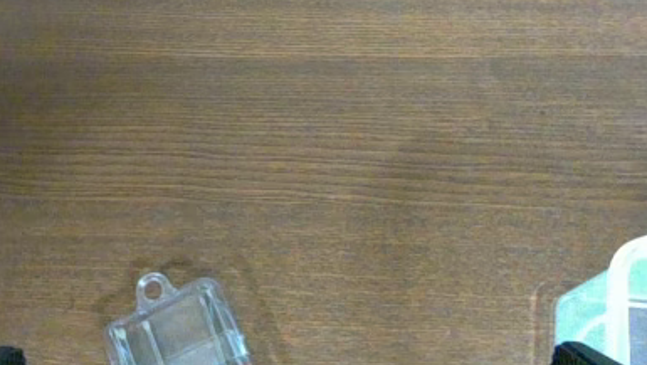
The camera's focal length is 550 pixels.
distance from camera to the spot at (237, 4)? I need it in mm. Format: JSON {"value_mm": 395}
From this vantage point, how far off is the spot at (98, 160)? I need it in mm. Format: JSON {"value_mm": 359}
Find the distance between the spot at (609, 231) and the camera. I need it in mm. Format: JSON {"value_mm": 329}
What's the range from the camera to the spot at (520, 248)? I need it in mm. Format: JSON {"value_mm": 328}
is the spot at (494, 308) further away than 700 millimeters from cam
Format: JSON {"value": false}
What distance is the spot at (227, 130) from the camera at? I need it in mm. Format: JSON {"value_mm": 362}
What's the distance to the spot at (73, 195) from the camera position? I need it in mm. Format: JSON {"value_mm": 351}
